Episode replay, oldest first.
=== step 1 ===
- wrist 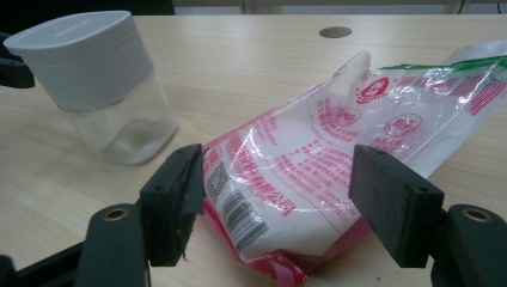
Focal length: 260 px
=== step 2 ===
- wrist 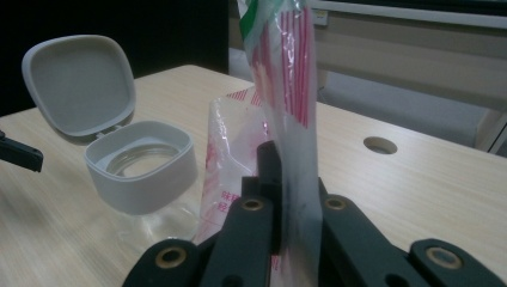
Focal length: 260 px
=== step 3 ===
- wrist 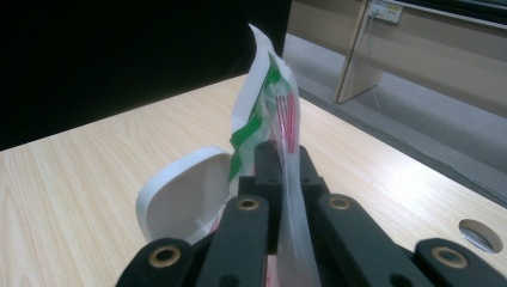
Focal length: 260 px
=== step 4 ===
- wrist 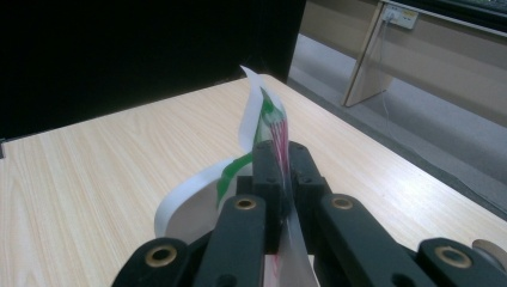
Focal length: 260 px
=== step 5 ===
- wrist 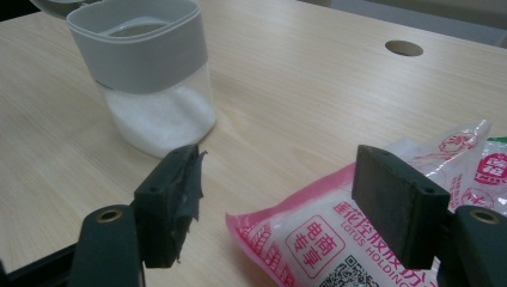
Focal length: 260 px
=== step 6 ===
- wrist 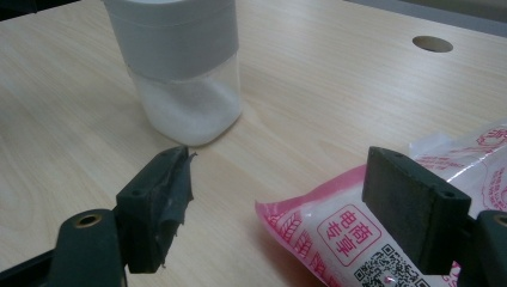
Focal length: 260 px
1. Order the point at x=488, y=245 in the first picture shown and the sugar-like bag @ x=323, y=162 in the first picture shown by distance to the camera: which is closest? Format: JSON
{"answer": "point at x=488, y=245 in the first picture shown"}
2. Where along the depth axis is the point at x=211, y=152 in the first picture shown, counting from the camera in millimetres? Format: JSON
{"answer_mm": 177}
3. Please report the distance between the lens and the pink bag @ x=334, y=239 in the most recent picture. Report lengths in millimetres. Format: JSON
{"answer_mm": 127}
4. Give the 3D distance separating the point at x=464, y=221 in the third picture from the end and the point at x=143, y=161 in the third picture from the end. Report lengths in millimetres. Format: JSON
{"answer_mm": 479}
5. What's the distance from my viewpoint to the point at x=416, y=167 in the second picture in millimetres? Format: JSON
{"answer_mm": 361}
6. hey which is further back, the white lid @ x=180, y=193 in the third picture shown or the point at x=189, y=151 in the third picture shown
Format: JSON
{"answer": "point at x=189, y=151 in the third picture shown"}
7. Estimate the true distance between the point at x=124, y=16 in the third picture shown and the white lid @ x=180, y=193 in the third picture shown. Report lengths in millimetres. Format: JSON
{"answer_mm": 743}
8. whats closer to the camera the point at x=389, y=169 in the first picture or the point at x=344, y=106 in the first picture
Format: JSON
{"answer": "point at x=389, y=169 in the first picture"}
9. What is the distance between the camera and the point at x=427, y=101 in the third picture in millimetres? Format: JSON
{"answer_mm": 2065}
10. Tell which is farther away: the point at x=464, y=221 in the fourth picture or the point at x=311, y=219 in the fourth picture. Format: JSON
{"answer": "point at x=464, y=221 in the fourth picture"}
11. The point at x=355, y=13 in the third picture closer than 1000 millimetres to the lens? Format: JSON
{"answer": false}
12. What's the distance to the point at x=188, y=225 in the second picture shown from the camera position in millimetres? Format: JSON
{"answer_mm": 267}
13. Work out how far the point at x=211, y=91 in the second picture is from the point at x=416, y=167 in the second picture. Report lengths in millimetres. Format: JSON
{"answer_mm": 406}
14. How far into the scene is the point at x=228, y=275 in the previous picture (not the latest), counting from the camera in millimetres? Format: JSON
{"answer_mm": 157}
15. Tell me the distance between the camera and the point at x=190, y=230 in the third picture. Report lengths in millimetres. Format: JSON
{"answer_mm": 191}
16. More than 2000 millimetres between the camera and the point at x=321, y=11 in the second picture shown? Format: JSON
{"answer": false}
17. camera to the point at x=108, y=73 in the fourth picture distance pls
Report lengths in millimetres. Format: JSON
{"answer_mm": 740}
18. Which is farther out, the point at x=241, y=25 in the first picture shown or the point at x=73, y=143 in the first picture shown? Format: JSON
{"answer": "point at x=241, y=25 in the first picture shown"}
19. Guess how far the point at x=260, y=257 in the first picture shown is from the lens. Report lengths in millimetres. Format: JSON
{"answer_mm": 124}
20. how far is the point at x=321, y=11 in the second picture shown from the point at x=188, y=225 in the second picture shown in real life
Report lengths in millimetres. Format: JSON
{"answer_mm": 1646}
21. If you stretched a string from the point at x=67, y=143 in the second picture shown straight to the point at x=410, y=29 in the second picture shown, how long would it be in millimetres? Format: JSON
{"answer_mm": 1605}
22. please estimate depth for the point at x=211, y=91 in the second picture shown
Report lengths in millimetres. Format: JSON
{"answer_mm": 563}
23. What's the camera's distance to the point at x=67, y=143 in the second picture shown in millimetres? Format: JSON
{"answer_mm": 387}
